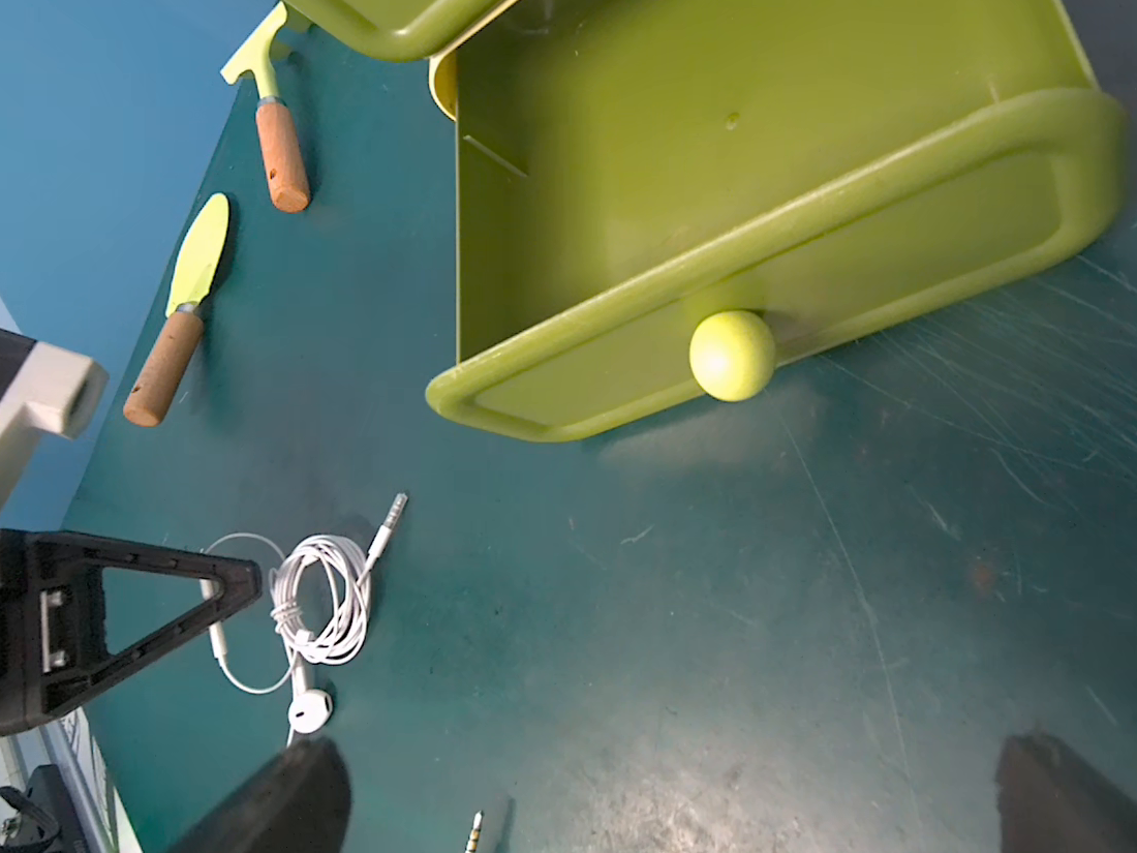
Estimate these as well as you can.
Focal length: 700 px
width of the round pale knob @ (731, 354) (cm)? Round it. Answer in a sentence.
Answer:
To grasp the round pale knob @ (731, 354), the gripper must open about 2 centimetres.
